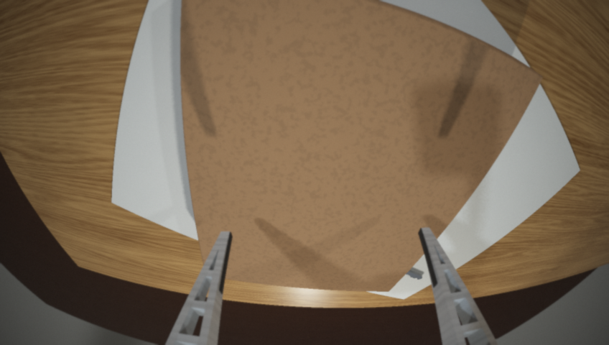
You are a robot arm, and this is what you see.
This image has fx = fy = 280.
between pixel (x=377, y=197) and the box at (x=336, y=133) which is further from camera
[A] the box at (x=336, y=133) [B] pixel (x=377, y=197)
B
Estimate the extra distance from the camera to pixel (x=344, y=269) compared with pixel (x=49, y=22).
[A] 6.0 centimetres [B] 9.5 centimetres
B
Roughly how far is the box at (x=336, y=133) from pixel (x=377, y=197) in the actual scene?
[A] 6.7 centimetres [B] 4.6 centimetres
B
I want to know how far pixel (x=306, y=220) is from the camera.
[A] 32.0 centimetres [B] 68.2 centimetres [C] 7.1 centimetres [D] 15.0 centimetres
D
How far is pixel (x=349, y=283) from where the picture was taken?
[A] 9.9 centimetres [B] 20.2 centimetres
B
